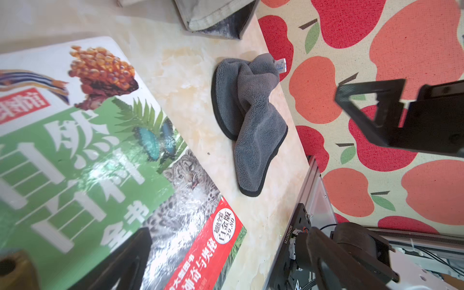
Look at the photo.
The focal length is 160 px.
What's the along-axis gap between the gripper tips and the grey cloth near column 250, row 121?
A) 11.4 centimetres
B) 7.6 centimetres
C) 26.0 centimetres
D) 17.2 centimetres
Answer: D
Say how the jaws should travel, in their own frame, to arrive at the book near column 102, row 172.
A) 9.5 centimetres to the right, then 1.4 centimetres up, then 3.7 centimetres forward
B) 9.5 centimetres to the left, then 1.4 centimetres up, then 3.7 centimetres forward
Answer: B
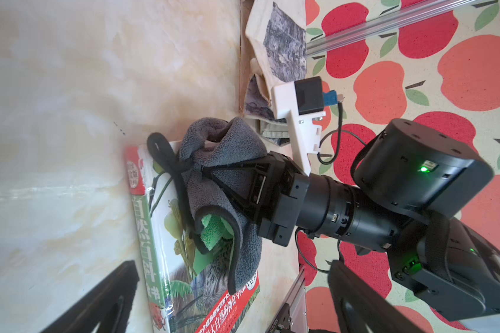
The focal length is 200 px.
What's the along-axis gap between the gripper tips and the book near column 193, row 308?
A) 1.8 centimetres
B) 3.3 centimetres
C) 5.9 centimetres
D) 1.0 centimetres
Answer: C
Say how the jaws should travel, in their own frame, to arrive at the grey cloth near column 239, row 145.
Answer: 0.6 centimetres to the right, then 1.4 centimetres up, then 10.5 centimetres forward
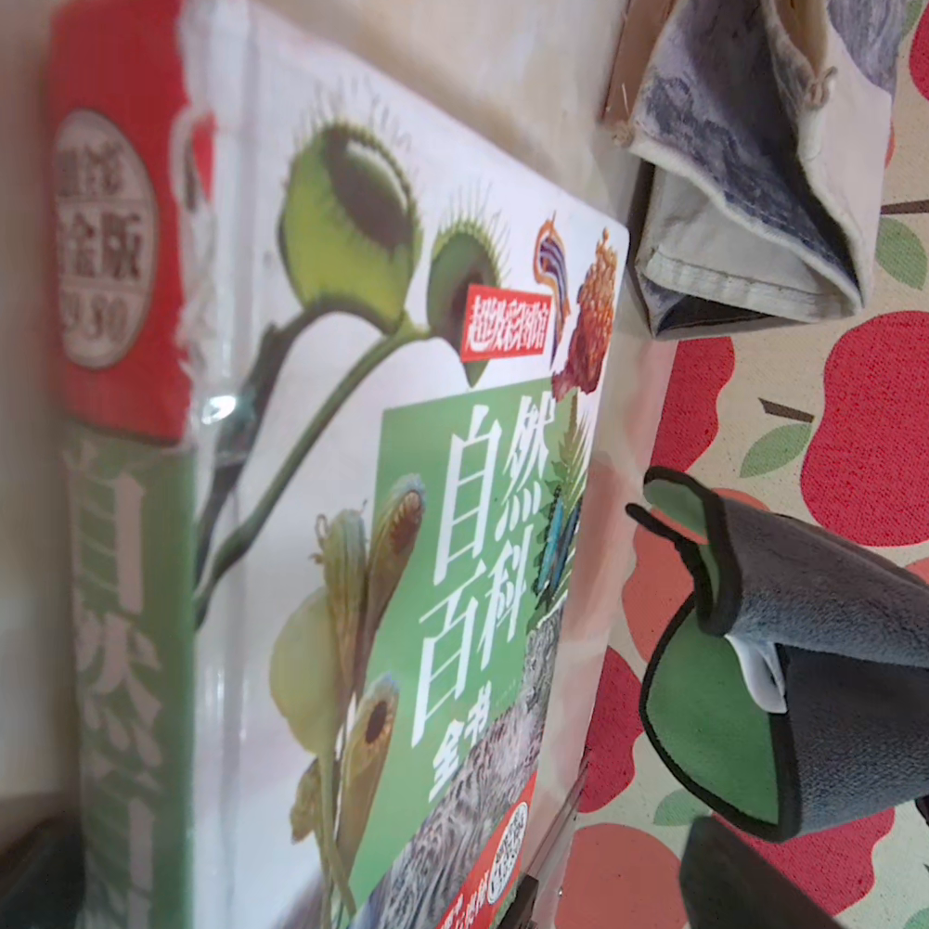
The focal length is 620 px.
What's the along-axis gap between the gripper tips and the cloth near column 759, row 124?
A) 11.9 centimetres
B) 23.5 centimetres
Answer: B
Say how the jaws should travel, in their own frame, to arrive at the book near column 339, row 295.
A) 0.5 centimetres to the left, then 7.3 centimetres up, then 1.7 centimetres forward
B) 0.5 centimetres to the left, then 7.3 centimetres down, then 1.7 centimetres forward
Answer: A
